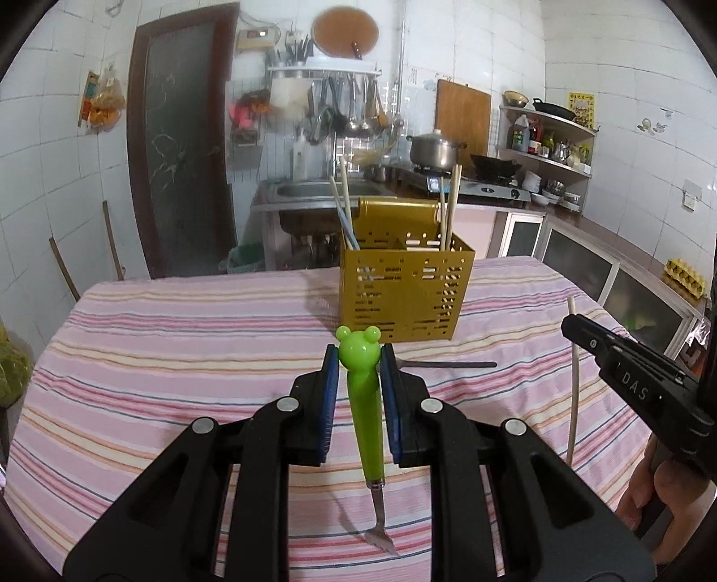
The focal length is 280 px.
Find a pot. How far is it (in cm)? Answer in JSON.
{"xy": [431, 150], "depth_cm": 116.8}
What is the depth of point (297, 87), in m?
1.072
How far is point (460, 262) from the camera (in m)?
0.306
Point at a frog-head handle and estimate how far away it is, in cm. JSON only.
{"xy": [359, 348], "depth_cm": 10.9}
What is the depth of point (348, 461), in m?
0.209
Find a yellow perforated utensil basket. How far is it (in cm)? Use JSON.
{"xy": [402, 285], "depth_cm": 31.0}
